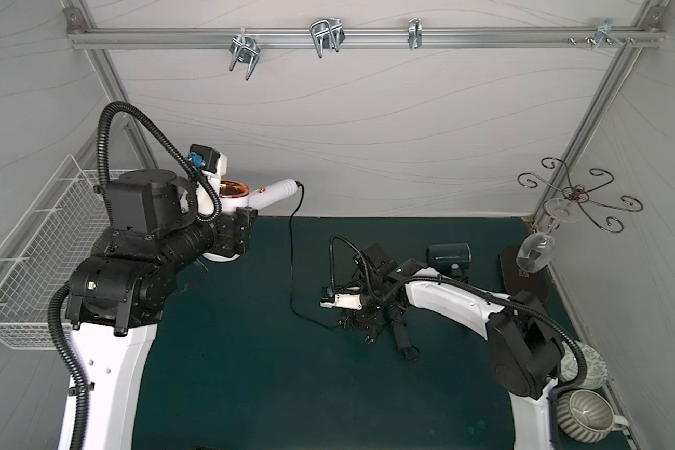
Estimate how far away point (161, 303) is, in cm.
41.1
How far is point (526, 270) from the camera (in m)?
0.908
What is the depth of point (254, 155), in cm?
109.0
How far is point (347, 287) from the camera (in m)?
0.823
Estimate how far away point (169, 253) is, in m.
0.437
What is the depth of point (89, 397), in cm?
35.9
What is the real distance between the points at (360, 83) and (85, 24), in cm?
59.7
